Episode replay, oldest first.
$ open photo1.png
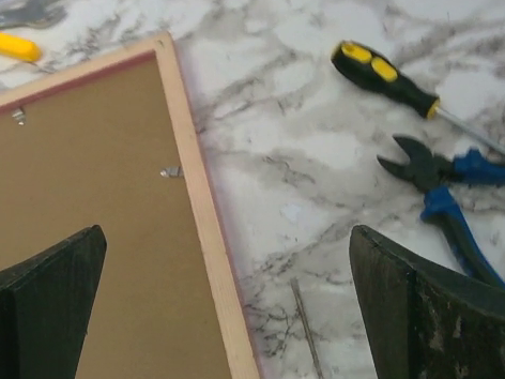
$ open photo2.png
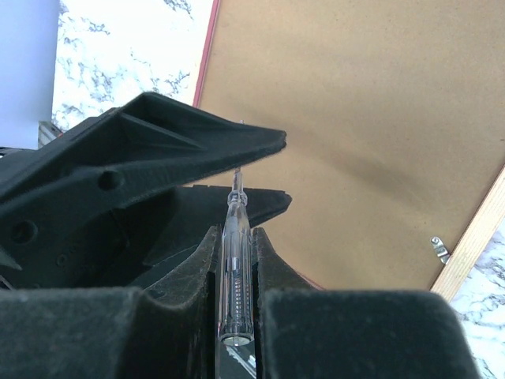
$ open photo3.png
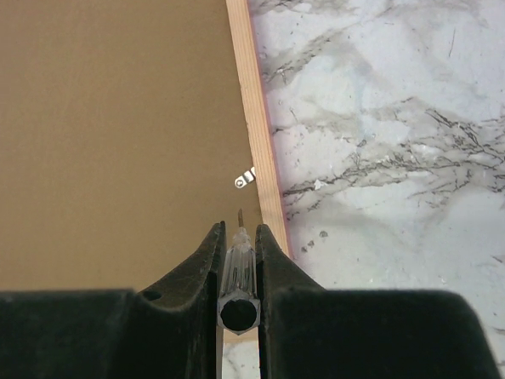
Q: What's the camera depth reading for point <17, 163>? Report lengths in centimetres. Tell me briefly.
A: 29.8 centimetres, roughly.
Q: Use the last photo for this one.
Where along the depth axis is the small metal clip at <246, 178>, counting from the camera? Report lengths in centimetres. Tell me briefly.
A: I'd say 25.2 centimetres.
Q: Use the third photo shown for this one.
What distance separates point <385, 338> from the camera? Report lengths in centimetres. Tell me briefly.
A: It's 3.1 centimetres away.
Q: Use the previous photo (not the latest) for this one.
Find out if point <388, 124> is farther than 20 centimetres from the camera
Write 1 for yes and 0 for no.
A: 1
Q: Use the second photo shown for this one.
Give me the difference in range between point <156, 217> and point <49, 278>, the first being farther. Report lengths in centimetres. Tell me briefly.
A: 5.0 centimetres more distance.
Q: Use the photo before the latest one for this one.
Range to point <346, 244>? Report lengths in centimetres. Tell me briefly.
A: The depth is 29.4 centimetres.
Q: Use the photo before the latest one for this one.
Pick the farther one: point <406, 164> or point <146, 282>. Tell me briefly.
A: Point <406, 164>, by depth.
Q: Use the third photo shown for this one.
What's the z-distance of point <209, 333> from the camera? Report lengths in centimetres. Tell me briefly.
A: 7.8 centimetres.
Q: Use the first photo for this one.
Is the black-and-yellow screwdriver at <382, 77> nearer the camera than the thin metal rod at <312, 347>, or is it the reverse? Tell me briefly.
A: The thin metal rod, by the look of it.
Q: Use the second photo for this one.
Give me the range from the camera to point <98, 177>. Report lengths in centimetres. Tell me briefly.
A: Approximately 11.6 centimetres.
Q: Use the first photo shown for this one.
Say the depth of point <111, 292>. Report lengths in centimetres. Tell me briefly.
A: Somewhere near 27.4 centimetres.
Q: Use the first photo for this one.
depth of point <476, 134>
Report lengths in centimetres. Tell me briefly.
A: That's 28.1 centimetres.
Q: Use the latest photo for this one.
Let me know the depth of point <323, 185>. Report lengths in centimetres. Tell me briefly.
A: 25.1 centimetres from the camera.
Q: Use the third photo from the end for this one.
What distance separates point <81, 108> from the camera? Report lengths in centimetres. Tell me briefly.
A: The camera is 34.2 centimetres from point <81, 108>.
